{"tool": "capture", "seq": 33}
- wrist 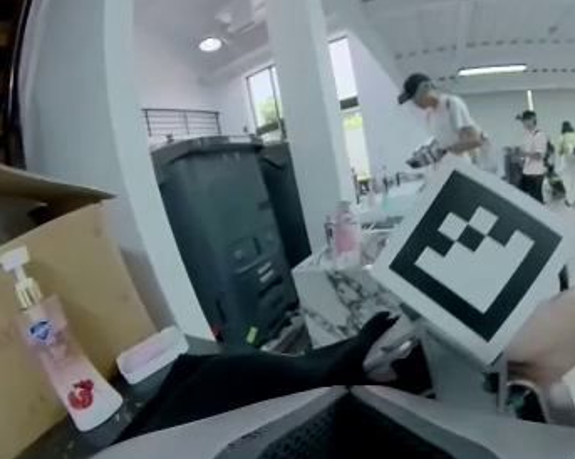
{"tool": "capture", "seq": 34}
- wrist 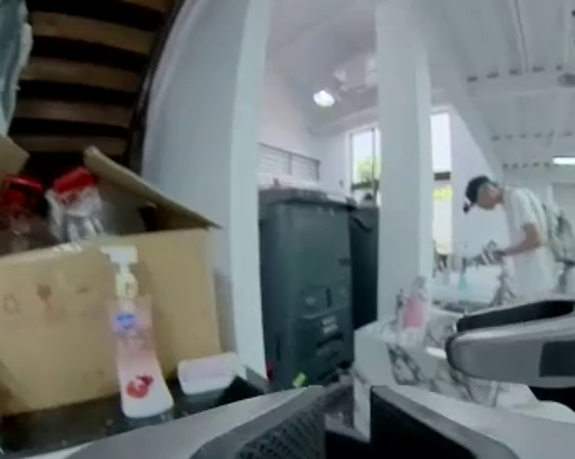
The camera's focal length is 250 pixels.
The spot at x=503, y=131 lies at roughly 312 cm from the camera.
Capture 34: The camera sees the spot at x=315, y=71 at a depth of 479 cm.
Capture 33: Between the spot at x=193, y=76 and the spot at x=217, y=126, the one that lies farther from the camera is the spot at x=217, y=126.
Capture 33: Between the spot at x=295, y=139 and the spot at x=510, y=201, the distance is 131 cm.
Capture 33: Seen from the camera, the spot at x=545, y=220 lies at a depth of 7 cm.
